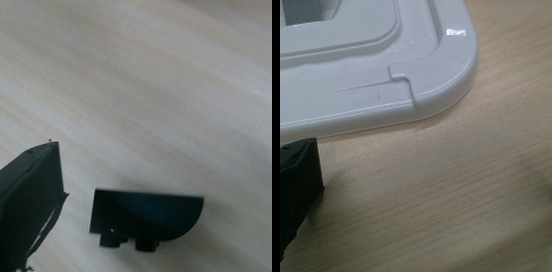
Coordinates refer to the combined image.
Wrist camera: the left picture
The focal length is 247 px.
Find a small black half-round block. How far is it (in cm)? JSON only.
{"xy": [146, 219], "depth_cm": 10.3}
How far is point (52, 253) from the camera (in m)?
0.134
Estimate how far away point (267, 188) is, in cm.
13.0
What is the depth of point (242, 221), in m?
0.127
